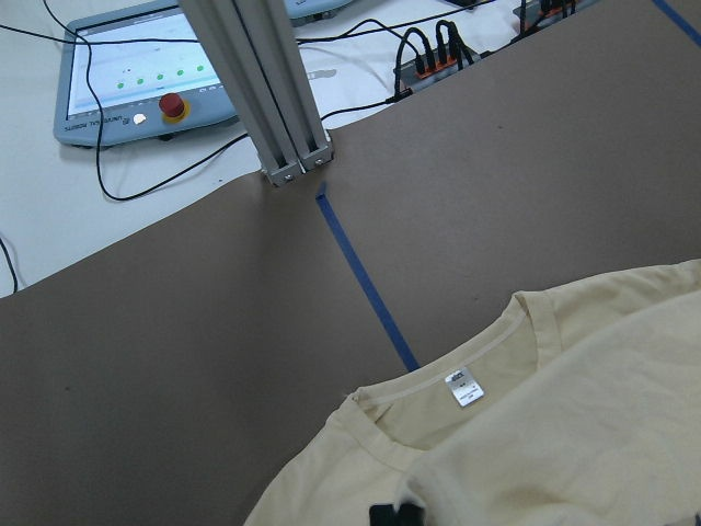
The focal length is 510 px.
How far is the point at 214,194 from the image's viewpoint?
0.496 m

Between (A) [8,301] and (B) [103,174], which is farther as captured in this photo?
(B) [103,174]

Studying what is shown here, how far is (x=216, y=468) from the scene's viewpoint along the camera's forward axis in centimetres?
40.2

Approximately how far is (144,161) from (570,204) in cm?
50.8

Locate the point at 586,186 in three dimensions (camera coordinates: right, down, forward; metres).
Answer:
(0.207, -0.066, 0.447)

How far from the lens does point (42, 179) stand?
0.661 meters

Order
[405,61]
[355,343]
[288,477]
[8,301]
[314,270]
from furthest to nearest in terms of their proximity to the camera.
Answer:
[405,61], [8,301], [314,270], [355,343], [288,477]

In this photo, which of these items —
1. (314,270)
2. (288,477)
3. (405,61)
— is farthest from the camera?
(405,61)

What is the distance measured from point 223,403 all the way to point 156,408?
0.196 feet

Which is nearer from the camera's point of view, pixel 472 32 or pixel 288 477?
pixel 288 477

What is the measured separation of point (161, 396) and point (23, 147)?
46.7 centimetres

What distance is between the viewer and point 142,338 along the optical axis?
0.454 metres

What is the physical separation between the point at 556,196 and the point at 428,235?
0.118 m

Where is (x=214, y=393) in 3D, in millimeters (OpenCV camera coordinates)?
(-116, 111, 425)

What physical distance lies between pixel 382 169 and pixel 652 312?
25.4 cm

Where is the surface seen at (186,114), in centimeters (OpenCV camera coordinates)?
(-20.6, -18.3, 63.2)

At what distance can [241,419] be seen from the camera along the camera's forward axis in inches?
16.31

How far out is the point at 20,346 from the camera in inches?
18.39

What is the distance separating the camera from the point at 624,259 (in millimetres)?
419

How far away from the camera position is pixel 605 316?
40.4 centimetres

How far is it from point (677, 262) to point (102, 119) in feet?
2.166

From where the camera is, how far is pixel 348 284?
0.445 metres

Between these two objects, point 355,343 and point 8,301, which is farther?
point 8,301
